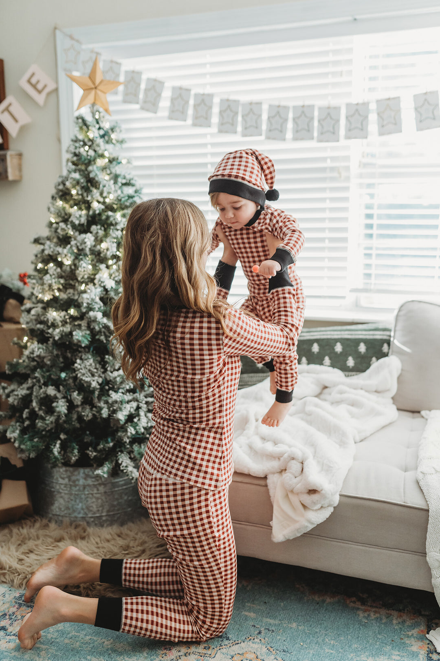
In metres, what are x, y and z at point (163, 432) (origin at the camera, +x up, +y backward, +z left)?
(-0.29, -1.49, 0.16)

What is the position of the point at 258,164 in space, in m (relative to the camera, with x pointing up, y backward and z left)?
(0.43, -1.37, -0.10)

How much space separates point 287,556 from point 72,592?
74 centimetres

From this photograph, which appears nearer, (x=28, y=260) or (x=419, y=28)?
(x=419, y=28)

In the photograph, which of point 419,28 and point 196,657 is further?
point 419,28

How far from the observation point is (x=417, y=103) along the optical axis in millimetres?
2080

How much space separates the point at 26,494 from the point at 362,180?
2037mm

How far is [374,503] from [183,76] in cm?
219

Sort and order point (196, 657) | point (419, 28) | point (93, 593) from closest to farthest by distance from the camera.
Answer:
point (196, 657) < point (93, 593) < point (419, 28)

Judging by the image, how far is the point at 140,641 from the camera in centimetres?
159

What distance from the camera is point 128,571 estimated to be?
1.65 m

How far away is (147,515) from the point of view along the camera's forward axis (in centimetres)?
222

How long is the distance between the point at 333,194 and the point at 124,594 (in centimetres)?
191

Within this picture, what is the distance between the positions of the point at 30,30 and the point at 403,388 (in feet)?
8.57

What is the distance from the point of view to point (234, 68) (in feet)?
8.31

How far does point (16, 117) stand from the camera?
9.29 feet

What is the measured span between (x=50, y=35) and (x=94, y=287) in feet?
5.26

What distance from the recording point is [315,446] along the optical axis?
69.0 inches

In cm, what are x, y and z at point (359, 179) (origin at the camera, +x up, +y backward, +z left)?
(70, -245, -65)

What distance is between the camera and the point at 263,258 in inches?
58.7

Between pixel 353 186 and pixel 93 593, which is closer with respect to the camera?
pixel 93 593

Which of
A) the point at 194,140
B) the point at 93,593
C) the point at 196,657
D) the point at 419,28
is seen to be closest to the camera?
the point at 196,657

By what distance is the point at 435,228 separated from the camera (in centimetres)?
238
